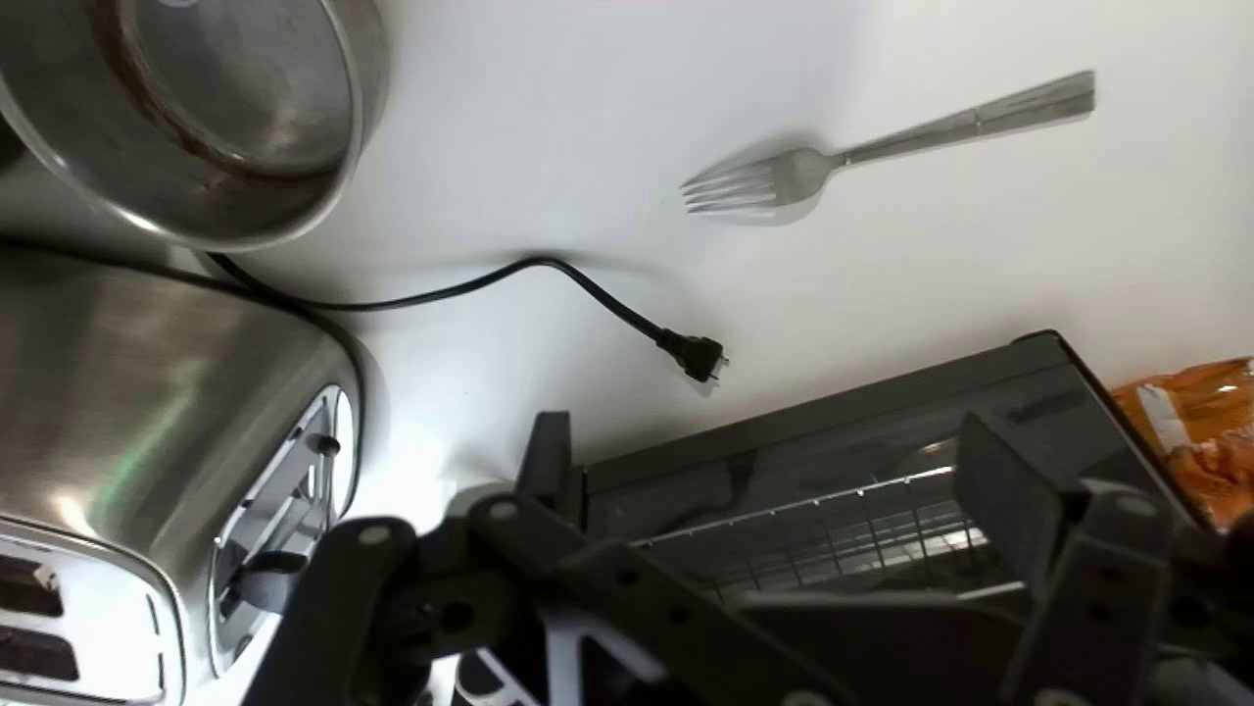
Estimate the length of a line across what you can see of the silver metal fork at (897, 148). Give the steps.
Physical size: about 21.2 cm
Opposite edges: (686, 205), (1095, 96)
Apparent size = sqrt((1095 - 686)^2 + (205 - 96)^2) = 423 px
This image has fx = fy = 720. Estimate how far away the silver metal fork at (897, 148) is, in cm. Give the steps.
Depth = focal length * physical size / apparent size = 720 * 21.2 / 423 = 36.1 cm
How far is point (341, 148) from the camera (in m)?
0.376
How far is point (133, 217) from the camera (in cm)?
32.6
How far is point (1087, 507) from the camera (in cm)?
11.7
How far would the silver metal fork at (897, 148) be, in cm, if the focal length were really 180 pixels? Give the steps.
Depth = focal length * physical size / apparent size = 180 * 21.2 / 423 = 9.0 cm
